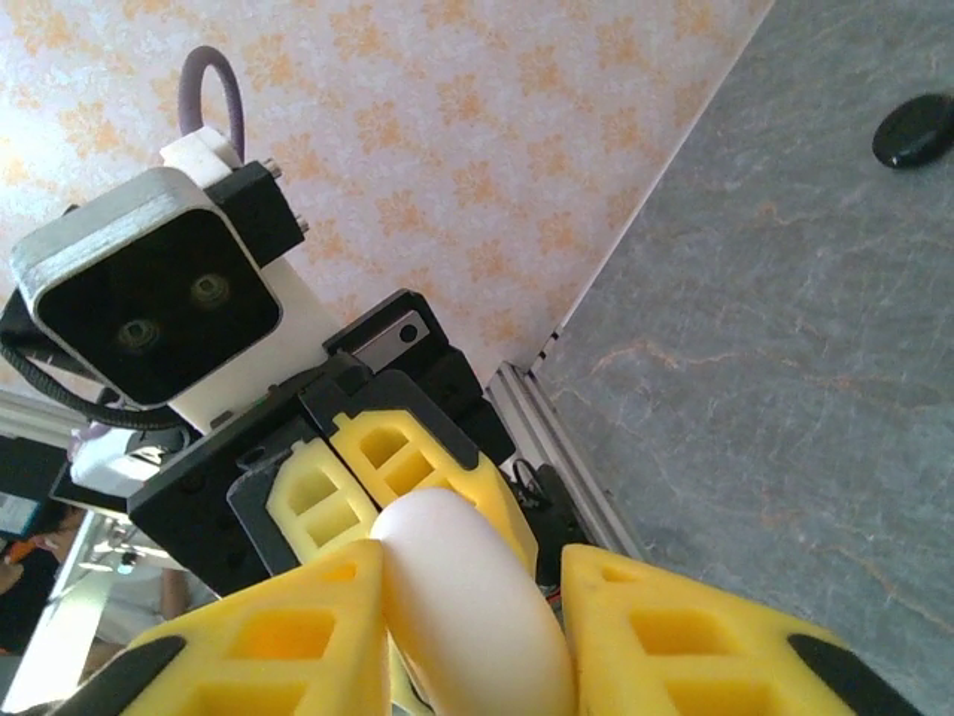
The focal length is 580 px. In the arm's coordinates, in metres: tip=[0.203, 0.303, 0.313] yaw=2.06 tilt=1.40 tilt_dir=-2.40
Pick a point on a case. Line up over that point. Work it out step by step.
Case: at (477, 612)
Spot straight below the gripper: (485, 572)
Offset right in the picture ≈ 0.008 m
Offset up in the picture ≈ -0.010 m
Picture right, in the arm's axes = (cos(yaw), sin(yaw)) = (cos(2.06), sin(2.06)) = (-0.470, 0.883)
Picture up, in the arm's axes = (-sin(yaw), cos(yaw)) = (-0.883, -0.470)
Move = offset right × picture right + offset up × picture up = 0.008 × (-0.470, 0.883) + (-0.010) × (-0.883, -0.470) = (0.005, 0.012) m
New position = tip + move = (0.203, 0.303) + (0.005, 0.012) = (0.208, 0.315) m
Length of the move = √(0.005² + 0.012²) = 0.013 m
Lined up already (within 0.02 m)? 0.013 < 0.02, so yes
